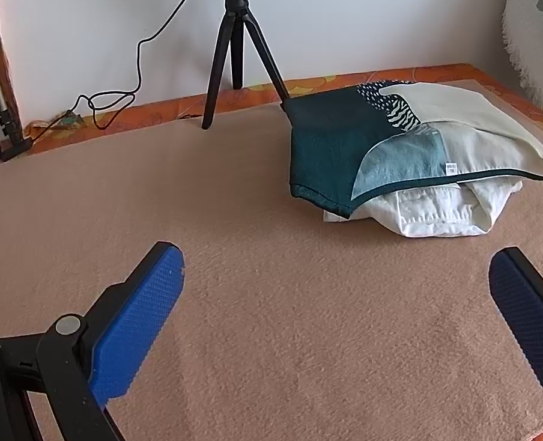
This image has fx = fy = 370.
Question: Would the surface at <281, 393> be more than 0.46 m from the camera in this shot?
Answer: no

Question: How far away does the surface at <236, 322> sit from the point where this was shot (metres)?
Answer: 0.294 m

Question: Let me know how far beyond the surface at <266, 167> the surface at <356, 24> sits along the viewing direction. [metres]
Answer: 0.159 m

